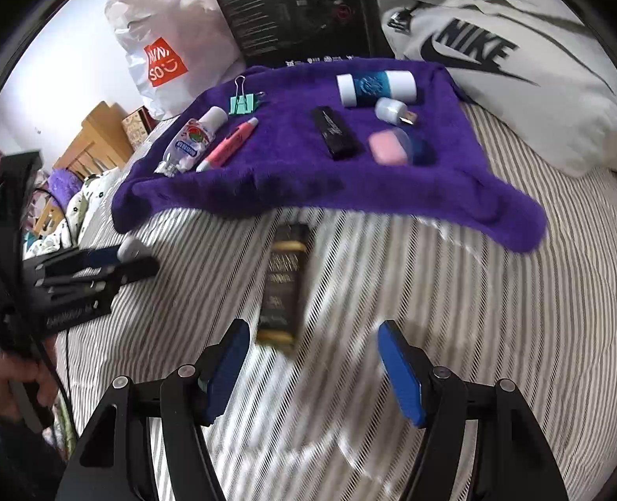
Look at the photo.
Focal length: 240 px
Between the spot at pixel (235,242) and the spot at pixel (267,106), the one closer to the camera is the spot at pixel (235,242).
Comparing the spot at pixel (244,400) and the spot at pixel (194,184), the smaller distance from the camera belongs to the spot at pixel (244,400).
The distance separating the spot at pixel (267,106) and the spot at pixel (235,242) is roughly 19.2 cm.
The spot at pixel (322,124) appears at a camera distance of 19.2 cm.
